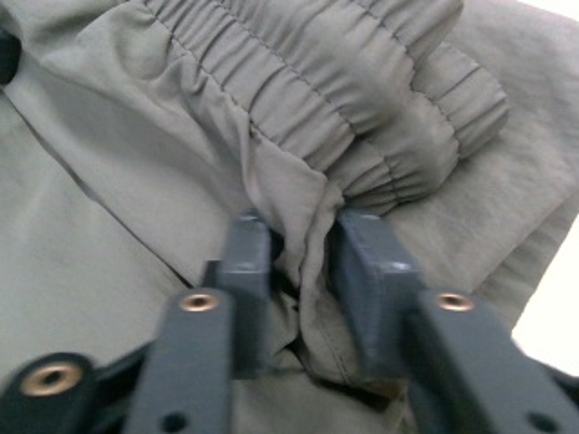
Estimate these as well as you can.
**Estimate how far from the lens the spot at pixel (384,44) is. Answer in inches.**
The camera is 3.2 in from the spot at pixel (384,44).

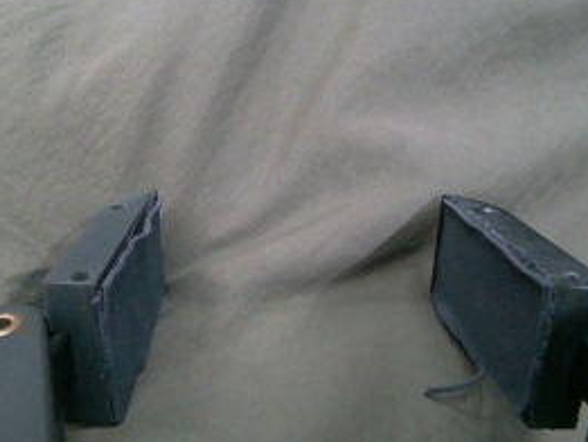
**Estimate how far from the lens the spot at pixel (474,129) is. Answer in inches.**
The camera is 5.0 in from the spot at pixel (474,129).

